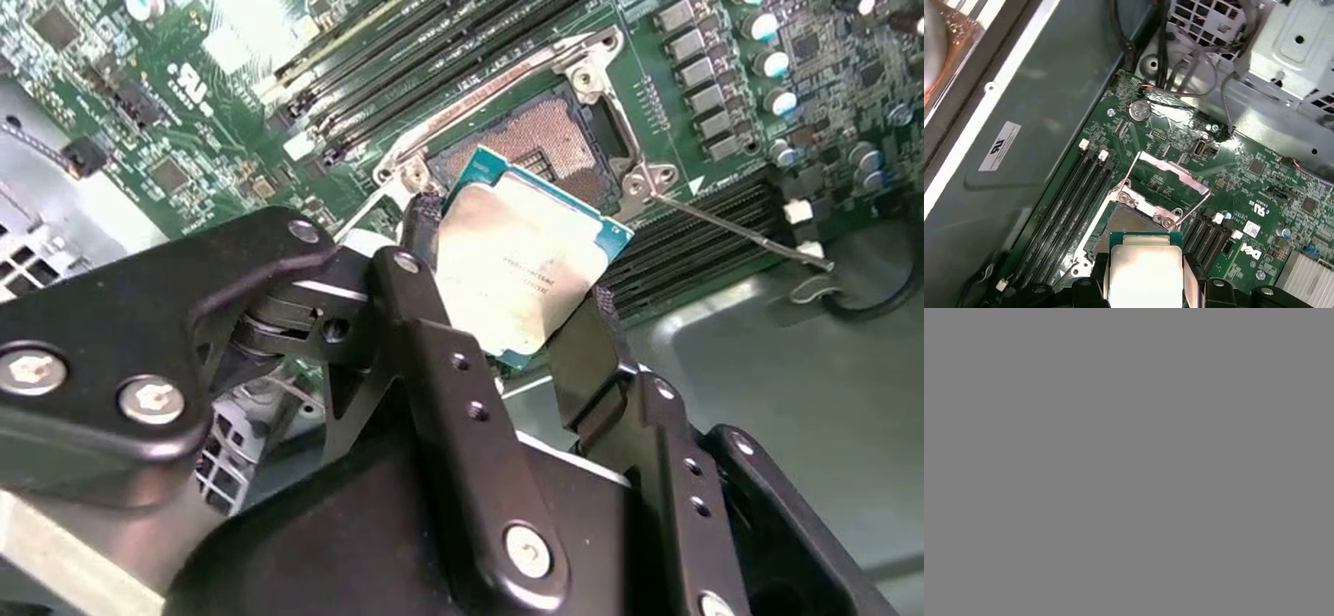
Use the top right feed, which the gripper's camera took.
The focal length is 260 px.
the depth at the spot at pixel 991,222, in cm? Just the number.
17.7
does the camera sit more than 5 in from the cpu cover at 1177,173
yes
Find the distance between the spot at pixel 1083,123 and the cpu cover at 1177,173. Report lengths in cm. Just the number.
10.2
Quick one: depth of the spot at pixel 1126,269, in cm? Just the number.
14.2
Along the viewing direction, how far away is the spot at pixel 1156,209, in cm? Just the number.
23.0
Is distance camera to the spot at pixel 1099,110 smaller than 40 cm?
yes
